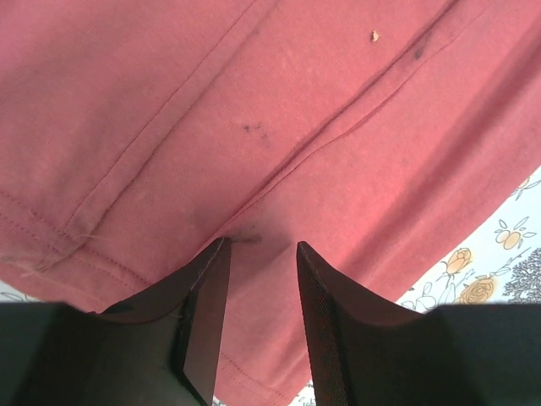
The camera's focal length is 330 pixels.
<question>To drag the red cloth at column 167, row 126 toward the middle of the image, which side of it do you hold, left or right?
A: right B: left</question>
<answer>A: right</answer>
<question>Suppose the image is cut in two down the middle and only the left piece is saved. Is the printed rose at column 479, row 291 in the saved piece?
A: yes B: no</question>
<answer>B: no</answer>
